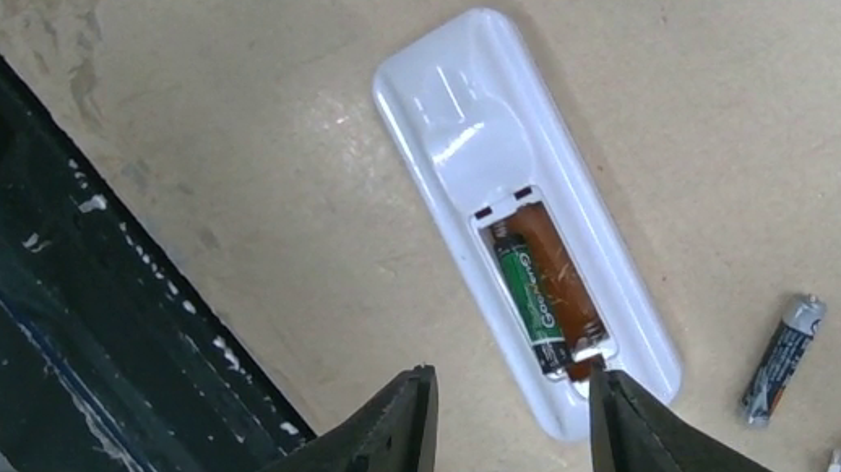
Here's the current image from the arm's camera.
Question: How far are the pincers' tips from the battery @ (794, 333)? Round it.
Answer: 10 centimetres

